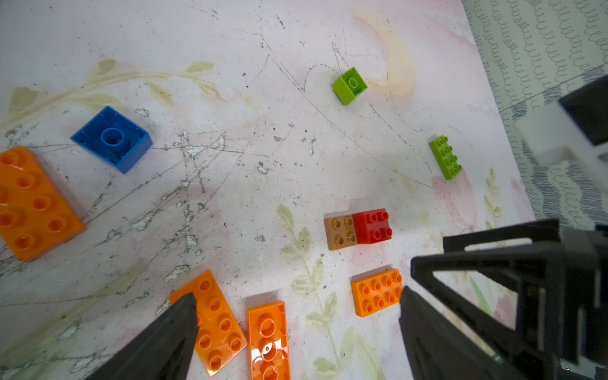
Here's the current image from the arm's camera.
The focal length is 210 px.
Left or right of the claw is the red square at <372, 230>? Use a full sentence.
To line up with the red square at <372, 230>, the gripper must shift right.
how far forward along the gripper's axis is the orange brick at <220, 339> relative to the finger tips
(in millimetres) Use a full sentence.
Projected onto the approach axis, the distance from the fingertips to the orange brick at <220, 339> comes to 32 mm.
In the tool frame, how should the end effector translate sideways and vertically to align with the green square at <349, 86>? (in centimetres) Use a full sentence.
Aligning the claw with the green square at <349, 86> in the end effector's frame takes 6 cm to the right and 7 cm up.
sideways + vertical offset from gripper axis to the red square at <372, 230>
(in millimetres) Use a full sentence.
In the gripper's own frame, pointing the fingers straight at the red square at <372, 230> calls for a shift of 77 mm to the right and 53 mm down.
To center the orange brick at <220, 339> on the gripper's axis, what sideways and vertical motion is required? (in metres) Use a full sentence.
To line the gripper up with the orange brick at <220, 339> in its own frame, it should move 0.06 m to the left and 0.08 m down.
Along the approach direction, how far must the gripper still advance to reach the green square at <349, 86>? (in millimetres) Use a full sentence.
The green square at <349, 86> lies ahead of the gripper tips, along the gripper axis, by 231 mm.
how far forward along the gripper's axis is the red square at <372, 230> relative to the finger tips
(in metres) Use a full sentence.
Projected onto the approach axis, the distance from the fingertips to the red square at <372, 230> comes to 0.12 m.
